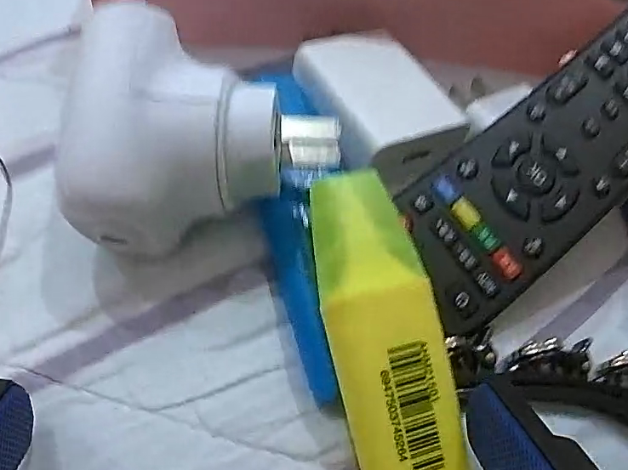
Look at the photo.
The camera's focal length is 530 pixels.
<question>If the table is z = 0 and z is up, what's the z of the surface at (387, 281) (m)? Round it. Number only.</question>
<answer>0.03</answer>
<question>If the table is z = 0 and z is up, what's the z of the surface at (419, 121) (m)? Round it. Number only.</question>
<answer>0.02</answer>
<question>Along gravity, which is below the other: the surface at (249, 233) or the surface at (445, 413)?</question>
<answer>surface at (249, 233)</answer>
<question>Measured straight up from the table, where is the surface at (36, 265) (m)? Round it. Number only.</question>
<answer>0.00</answer>
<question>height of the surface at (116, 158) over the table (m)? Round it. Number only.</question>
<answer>0.04</answer>
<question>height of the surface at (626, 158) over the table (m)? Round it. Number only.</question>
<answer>0.04</answer>
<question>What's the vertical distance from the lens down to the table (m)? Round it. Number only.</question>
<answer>0.12</answer>
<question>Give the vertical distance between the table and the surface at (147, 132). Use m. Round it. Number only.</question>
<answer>0.04</answer>
